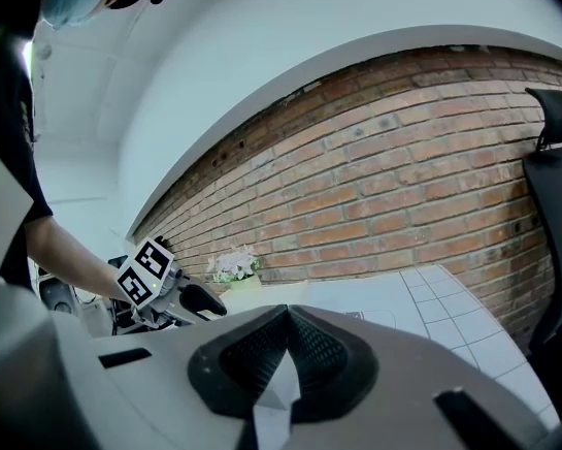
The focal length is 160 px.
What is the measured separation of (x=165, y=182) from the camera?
859mm

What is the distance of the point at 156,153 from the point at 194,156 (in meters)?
0.474

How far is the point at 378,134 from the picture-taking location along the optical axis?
0.391 m

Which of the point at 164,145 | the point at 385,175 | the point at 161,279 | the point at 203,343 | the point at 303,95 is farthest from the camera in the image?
the point at 164,145

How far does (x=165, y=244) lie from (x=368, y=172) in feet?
5.102

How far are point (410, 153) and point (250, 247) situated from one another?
2.145 feet

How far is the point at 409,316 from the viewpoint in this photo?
0.215 metres

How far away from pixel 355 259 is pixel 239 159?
24.50 inches

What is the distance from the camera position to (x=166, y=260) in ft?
0.761

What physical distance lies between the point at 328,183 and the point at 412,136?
30.3cm

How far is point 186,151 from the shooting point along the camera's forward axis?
648 millimetres

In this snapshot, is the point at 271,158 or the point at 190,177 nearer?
the point at 271,158

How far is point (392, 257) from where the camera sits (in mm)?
409

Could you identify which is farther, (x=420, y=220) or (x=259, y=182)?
(x=259, y=182)

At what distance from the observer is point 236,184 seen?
688 millimetres

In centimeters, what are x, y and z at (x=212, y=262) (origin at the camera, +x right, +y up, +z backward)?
(-25.6, -14.0, -54.9)

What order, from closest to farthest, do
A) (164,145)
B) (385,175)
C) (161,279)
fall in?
(161,279)
(385,175)
(164,145)

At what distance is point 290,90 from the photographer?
1.492 ft

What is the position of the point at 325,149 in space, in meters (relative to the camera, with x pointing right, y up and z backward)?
(0.146, 0.253, -0.480)

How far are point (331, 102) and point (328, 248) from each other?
50.4 cm

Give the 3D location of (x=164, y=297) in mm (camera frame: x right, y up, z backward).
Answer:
(-193, -118, -207)

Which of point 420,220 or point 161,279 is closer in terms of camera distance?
point 161,279

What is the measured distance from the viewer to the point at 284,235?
1.942 feet
